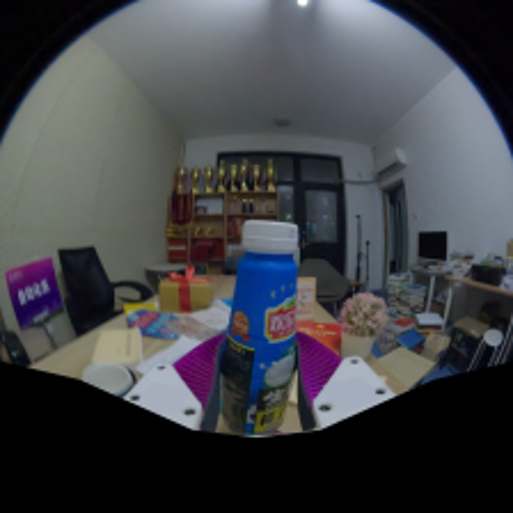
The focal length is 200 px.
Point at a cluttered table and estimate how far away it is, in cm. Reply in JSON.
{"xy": [127, 349], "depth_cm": 37.0}
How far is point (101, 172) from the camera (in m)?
1.421
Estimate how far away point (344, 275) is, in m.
3.483
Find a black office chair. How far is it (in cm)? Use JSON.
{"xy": [97, 285], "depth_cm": 119.4}
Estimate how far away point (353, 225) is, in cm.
341.1
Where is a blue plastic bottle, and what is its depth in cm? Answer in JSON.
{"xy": [264, 321], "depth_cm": 9.9}
